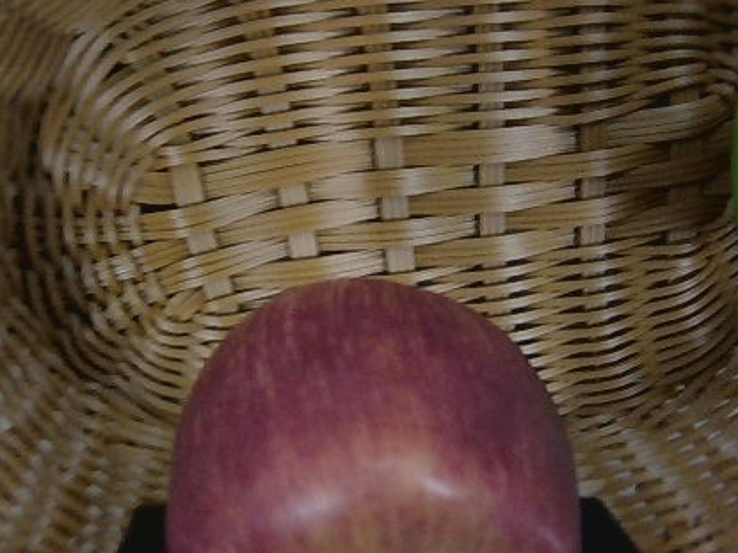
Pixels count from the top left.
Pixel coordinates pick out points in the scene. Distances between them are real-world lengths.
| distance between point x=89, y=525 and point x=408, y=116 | 15 cm |
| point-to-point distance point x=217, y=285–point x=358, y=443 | 13 cm |
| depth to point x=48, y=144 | 23 cm |
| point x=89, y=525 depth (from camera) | 22 cm |
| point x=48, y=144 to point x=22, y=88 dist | 2 cm |
